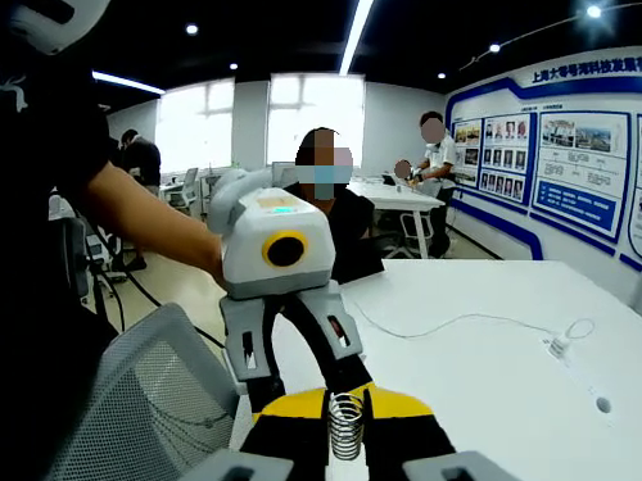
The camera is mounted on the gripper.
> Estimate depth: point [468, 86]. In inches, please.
130.1 in
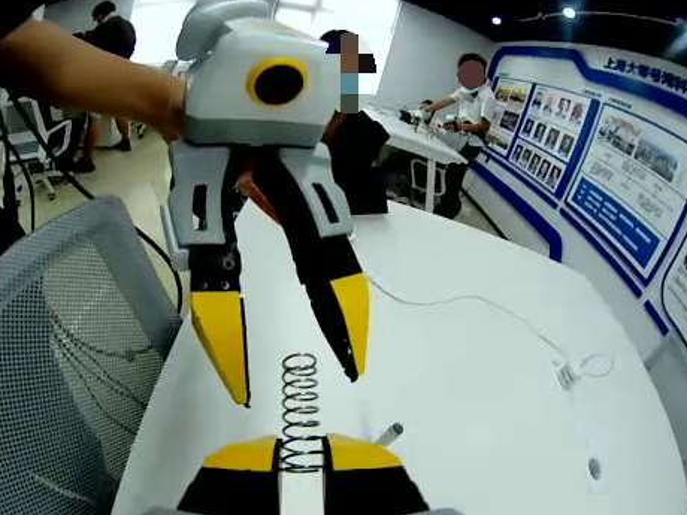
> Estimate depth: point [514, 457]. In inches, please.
11.1 in
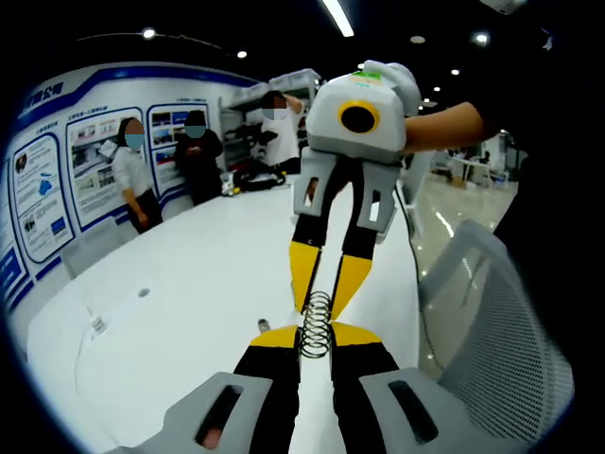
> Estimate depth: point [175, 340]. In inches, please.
10.3 in
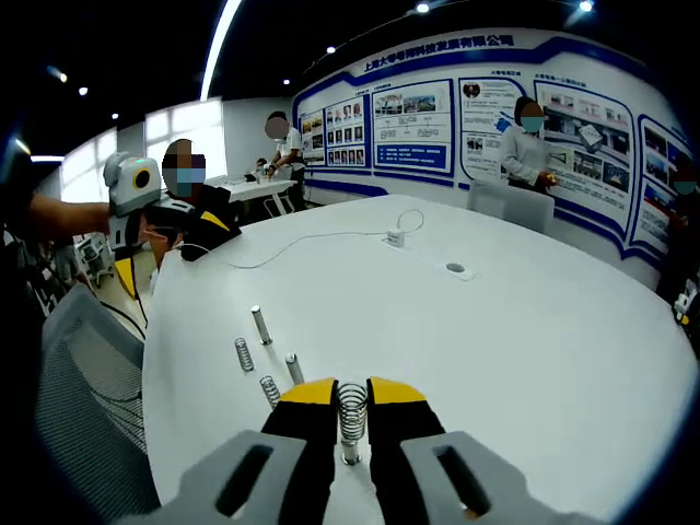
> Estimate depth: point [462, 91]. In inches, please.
58.7 in
